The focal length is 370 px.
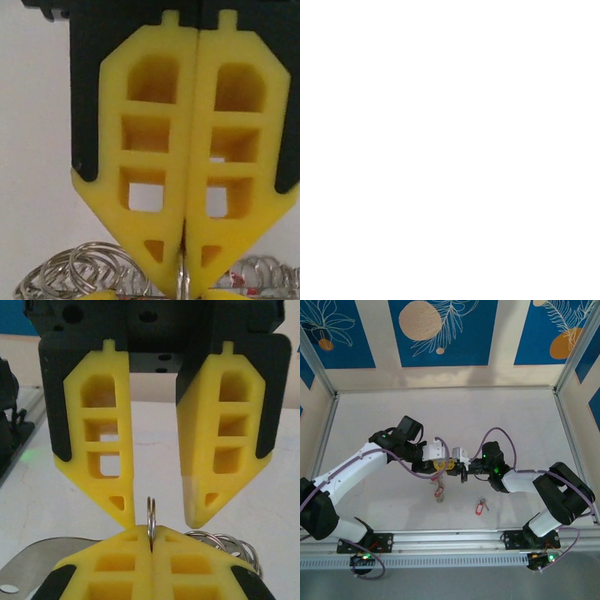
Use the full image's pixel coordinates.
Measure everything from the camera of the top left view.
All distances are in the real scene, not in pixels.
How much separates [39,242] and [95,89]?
0.673ft

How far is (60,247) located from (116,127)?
197mm

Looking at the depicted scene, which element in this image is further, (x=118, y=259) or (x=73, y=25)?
(x=118, y=259)

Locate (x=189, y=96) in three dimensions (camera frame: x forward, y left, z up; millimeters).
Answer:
(80, -8, 11)

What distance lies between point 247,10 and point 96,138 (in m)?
0.041

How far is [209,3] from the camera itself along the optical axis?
76mm

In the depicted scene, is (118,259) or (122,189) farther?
(118,259)

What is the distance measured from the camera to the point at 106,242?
0.832 feet

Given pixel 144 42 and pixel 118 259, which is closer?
pixel 144 42

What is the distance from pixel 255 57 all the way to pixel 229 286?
7.82 inches

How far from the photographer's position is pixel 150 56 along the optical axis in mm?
79

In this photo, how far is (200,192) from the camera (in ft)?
0.270

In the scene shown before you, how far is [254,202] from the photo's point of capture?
0.082 metres

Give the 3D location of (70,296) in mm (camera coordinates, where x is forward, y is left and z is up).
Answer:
(245, 53, -99)

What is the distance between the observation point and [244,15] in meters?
0.076

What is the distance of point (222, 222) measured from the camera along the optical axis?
0.274ft

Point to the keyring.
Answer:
(82, 274)

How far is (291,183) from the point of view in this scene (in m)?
0.082
